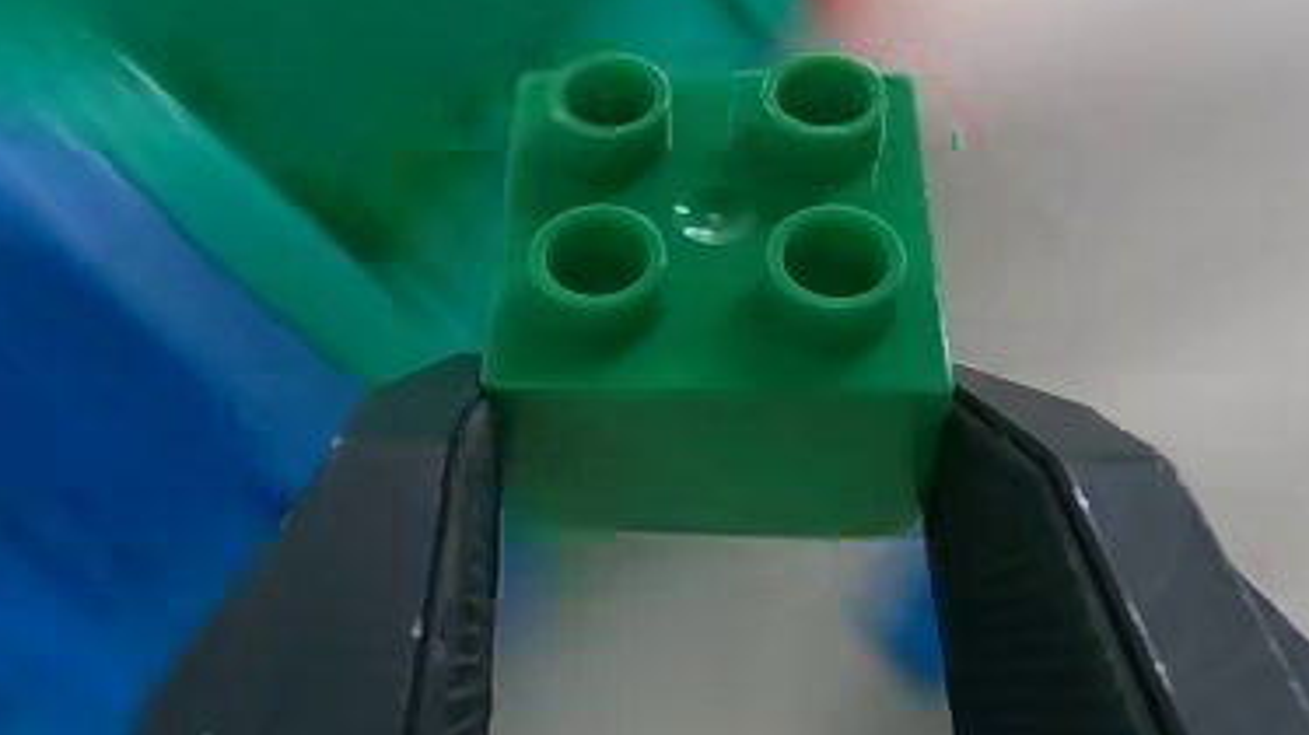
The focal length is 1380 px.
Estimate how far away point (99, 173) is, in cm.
14.6
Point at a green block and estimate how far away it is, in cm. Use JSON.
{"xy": [726, 285], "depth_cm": 10.1}
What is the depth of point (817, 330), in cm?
9.5
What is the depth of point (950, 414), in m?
0.095
